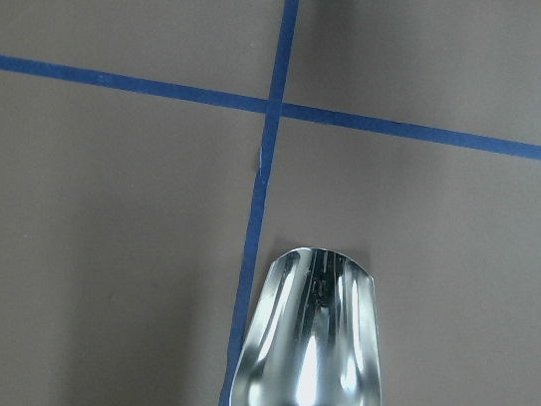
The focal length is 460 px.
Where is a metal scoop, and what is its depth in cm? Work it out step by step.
Pixel: (310, 373)
Edge pixels: (240, 355), (379, 355)
Span in the image = 379 - 240 = 139 px
Real span ≈ 9.3 cm
Distance from the camera = focal length · real span / span in the image = 460 · 9.3 / 139 = 30.8 cm
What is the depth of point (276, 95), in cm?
32.8
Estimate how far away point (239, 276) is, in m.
0.329
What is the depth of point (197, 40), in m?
0.326
